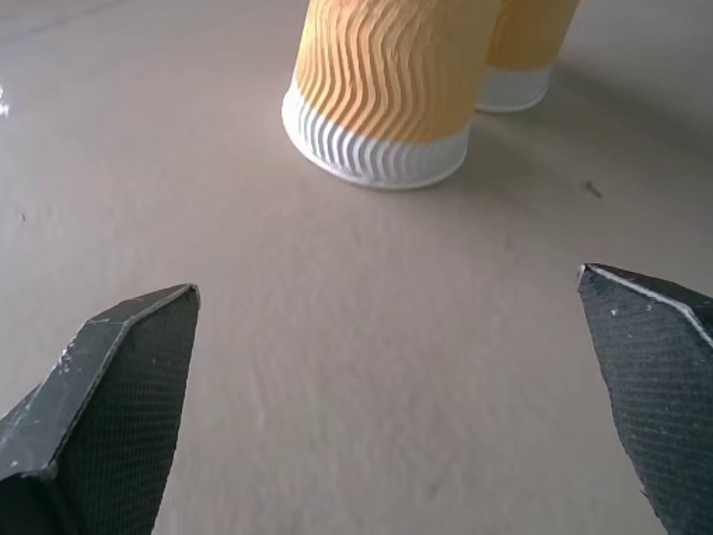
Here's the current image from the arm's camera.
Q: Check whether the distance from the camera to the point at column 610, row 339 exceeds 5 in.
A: No.
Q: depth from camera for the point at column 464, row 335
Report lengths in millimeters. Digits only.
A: 164
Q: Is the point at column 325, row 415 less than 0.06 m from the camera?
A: No.
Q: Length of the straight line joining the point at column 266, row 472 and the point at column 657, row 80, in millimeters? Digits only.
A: 270
